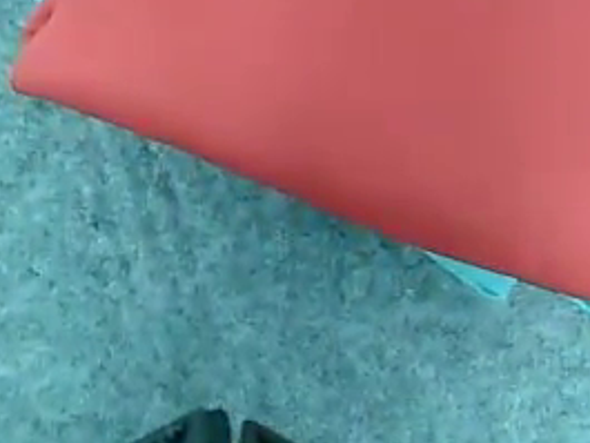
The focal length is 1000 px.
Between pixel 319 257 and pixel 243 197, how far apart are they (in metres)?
0.025

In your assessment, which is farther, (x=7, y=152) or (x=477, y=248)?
(x=7, y=152)

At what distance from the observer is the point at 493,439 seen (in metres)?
0.268

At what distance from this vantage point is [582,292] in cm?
20.5

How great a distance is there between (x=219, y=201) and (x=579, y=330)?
0.345 ft

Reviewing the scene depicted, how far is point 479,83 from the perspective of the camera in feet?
0.644

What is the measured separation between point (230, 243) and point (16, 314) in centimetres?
5.7

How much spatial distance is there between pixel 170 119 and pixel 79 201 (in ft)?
0.209

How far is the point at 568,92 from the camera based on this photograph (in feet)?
0.641

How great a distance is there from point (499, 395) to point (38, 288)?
12.5 cm

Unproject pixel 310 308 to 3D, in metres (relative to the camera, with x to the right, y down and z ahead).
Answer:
(0.004, 0.023, 0.263)

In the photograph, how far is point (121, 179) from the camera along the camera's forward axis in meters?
0.259

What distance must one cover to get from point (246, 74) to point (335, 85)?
18mm

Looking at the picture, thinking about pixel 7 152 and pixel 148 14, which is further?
pixel 7 152

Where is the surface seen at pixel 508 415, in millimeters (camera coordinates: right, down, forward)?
(58, 53, 269)

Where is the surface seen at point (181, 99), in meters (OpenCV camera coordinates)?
(-0.023, -0.024, 0.201)

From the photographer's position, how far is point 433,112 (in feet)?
0.646

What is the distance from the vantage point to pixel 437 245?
204 millimetres

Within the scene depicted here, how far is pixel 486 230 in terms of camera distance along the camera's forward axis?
0.199 m

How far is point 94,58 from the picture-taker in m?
0.203

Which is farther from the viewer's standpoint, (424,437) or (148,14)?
(424,437)
